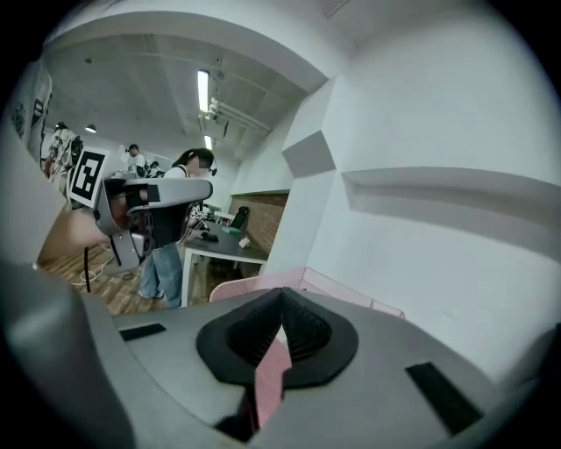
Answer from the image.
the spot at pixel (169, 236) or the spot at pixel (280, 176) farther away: The spot at pixel (280, 176)
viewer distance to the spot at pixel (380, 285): 0.46m
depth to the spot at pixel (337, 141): 0.57m
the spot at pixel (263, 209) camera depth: 1.95m
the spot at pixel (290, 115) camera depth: 1.71m
